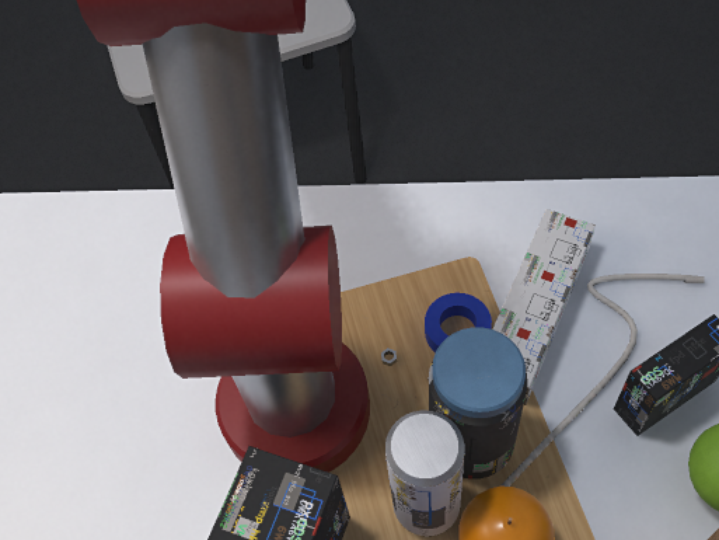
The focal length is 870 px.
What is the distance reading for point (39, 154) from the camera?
206.6cm

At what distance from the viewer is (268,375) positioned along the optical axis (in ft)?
1.96

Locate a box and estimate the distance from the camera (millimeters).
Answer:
(676, 375), 658 millimeters

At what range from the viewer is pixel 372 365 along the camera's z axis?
763 mm

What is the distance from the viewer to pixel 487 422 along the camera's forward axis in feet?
1.96

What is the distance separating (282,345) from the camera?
0.54 metres

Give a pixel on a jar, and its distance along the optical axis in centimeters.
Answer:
[480,394], 58.9 centimeters

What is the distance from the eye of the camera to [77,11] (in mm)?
2316

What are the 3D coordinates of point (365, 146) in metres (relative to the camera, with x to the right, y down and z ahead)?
(0.013, -0.283, 2.004)

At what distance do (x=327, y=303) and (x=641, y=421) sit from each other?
0.31m

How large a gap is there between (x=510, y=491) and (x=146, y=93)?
110.4cm

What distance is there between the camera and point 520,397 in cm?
60.5

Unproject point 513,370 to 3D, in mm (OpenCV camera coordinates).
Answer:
(105, 69, 597)

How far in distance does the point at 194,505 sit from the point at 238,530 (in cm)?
13.3

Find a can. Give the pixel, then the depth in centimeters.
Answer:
(425, 471), 57.3 centimeters

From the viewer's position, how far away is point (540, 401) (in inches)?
28.98

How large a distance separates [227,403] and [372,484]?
135 mm
